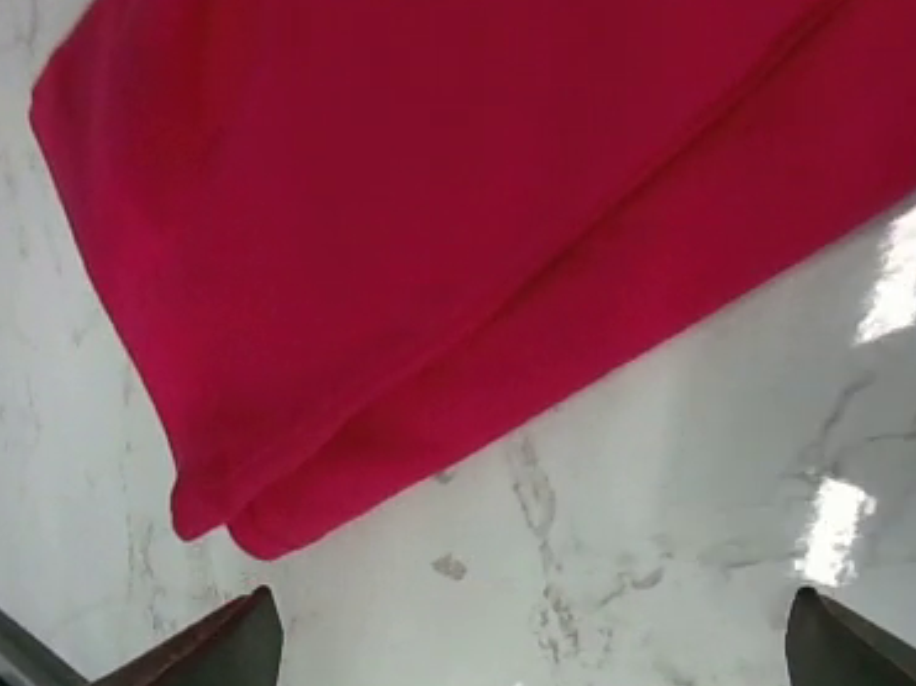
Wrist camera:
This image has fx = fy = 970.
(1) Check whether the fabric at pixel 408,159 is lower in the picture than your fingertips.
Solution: No.
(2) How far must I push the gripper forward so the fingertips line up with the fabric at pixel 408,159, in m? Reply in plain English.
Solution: The remaining forward travel before the fingers are even with the fabric at pixel 408,159 is 0.112 m.
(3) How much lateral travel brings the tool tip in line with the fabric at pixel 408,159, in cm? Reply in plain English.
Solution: The lateral move that lines the hand up with the fabric at pixel 408,159 is 2.7 cm to the left.
